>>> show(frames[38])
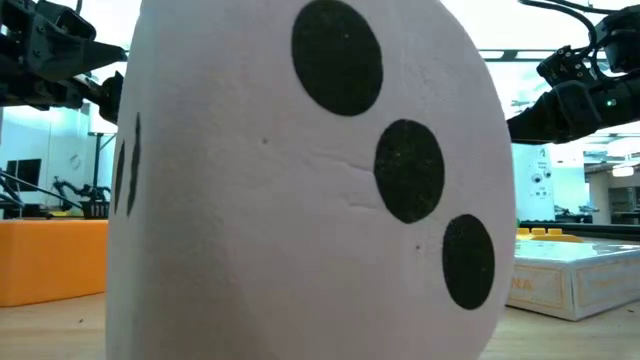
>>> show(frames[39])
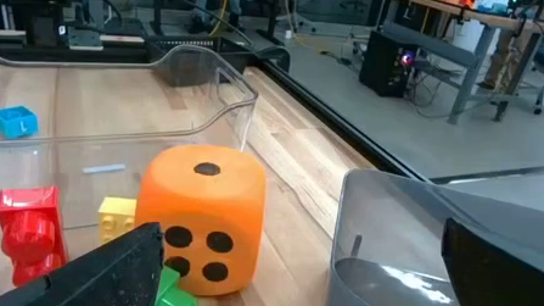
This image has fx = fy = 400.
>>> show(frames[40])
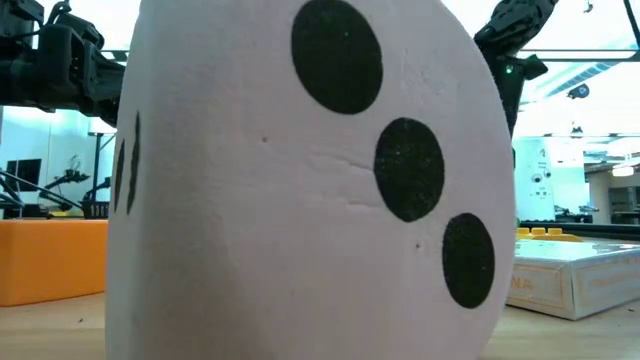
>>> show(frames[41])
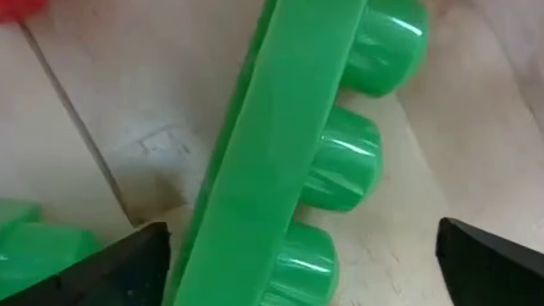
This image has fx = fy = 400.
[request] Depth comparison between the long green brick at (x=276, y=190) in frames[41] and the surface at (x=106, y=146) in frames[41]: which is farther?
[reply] the surface at (x=106, y=146) in frames[41]
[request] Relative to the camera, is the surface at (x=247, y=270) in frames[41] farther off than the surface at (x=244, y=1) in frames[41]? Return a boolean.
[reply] false
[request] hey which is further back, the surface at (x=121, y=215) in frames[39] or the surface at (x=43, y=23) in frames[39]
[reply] the surface at (x=43, y=23) in frames[39]
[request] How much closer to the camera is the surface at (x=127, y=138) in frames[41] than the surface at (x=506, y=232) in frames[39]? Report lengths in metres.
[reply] 0.165m
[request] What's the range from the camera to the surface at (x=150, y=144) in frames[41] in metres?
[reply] 0.127m
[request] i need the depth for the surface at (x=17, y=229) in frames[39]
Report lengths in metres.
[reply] 0.234m
